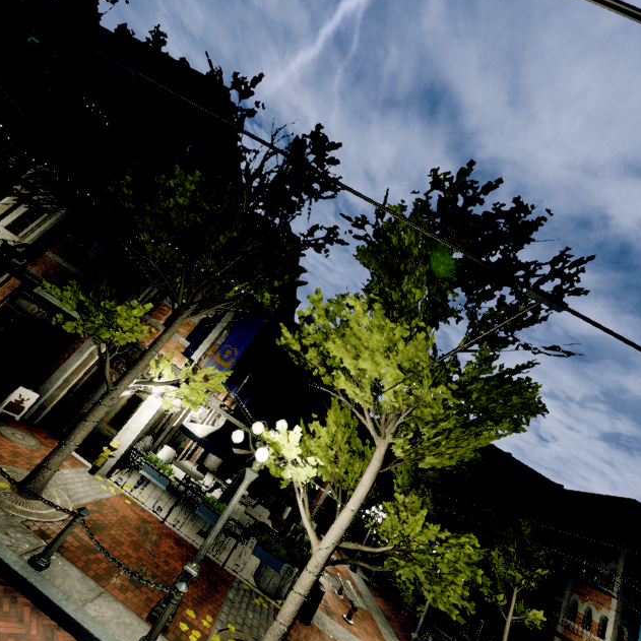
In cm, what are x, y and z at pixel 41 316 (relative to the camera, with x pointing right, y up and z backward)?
(-936, 14, -1088)

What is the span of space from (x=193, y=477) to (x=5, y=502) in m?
6.65

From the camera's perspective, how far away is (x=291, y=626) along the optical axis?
18.8 ft

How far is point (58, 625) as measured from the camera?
14.3 feet

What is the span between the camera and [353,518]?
621 centimetres

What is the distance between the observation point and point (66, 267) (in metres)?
11.3

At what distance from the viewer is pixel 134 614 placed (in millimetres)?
5156

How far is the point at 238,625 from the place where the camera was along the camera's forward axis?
6.63 meters

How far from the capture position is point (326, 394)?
1072 inches

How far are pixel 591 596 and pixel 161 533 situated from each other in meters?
25.2

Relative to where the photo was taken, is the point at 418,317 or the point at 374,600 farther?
the point at 374,600

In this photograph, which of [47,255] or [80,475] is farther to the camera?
[47,255]

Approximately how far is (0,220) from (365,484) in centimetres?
1489

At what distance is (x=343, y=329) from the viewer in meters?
6.56

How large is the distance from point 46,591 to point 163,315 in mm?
7855

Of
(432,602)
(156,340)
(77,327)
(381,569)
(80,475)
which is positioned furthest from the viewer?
(80,475)

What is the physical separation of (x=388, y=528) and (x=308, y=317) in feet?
15.7

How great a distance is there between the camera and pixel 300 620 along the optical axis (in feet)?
27.5

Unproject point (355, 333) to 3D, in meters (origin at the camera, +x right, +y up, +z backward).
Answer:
(0.66, -0.25, -6.15)

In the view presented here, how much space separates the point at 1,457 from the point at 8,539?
2.90 meters

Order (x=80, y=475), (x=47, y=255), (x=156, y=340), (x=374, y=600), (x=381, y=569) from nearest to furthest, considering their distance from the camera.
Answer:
(x=381, y=569) → (x=156, y=340) → (x=80, y=475) → (x=47, y=255) → (x=374, y=600)

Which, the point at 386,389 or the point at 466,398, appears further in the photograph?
the point at 466,398

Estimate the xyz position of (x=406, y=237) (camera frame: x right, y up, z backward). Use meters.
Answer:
(1.53, 1.47, -5.72)
